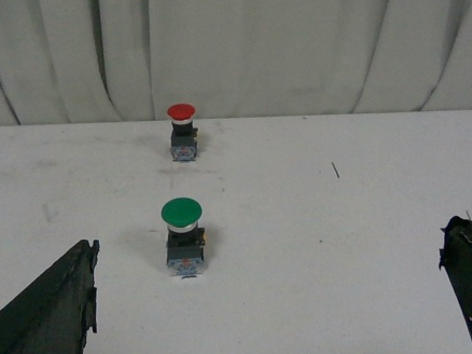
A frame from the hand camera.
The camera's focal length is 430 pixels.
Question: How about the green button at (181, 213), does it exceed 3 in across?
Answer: no

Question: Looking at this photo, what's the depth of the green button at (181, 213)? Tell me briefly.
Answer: Looks like 15.8 in.

